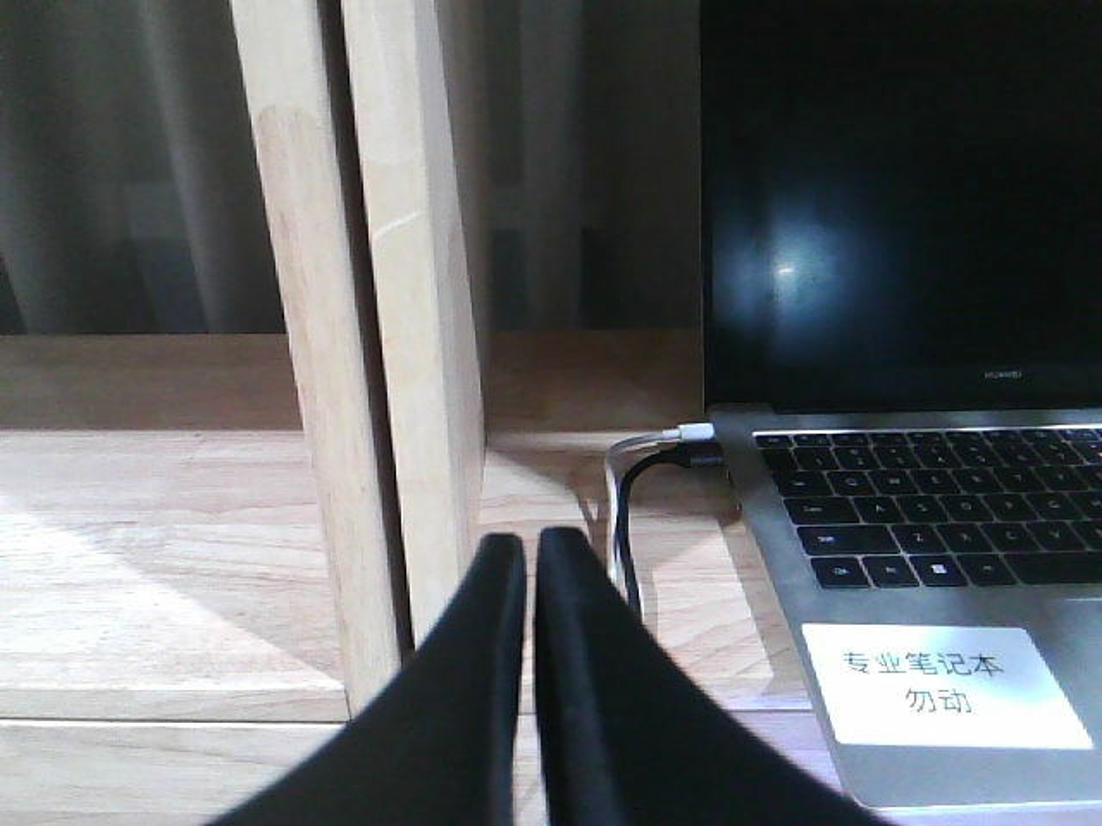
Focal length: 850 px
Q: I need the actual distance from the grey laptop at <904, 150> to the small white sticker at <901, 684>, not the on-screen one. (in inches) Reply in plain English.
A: The estimated distance from the small white sticker at <901, 684> to the grey laptop at <904, 150> is 10.4 inches.
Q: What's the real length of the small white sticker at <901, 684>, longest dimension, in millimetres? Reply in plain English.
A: The span of the small white sticker at <901, 684> along its longest direction is 78 millimetres.
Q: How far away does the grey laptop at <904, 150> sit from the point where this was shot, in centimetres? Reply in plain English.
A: From where the picture was taken, the grey laptop at <904, 150> is about 42.5 centimetres away.
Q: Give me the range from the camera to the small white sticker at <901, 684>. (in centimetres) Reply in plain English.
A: The camera is separated from the small white sticker at <901, 684> by 28.6 centimetres.
